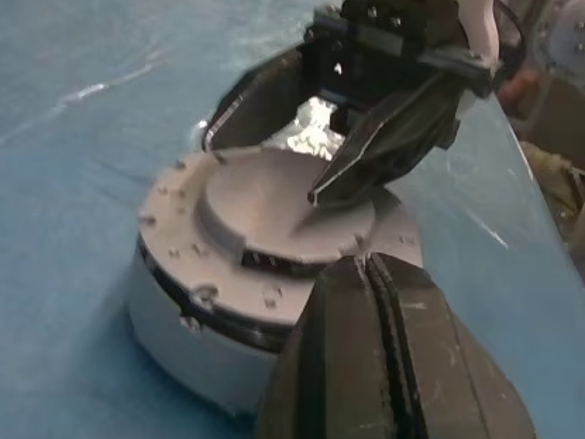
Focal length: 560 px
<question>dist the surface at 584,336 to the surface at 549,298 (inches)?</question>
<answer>1.0</answer>
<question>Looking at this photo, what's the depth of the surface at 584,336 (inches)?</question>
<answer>10.4</answer>
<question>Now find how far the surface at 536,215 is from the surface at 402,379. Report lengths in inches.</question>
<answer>13.2</answer>
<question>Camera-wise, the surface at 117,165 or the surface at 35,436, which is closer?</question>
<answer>surface at 35,436</answer>
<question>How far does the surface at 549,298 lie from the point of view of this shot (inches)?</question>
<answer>11.2</answer>
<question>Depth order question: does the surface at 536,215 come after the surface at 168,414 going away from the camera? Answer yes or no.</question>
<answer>yes</answer>
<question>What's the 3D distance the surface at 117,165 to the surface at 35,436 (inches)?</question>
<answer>5.5</answer>
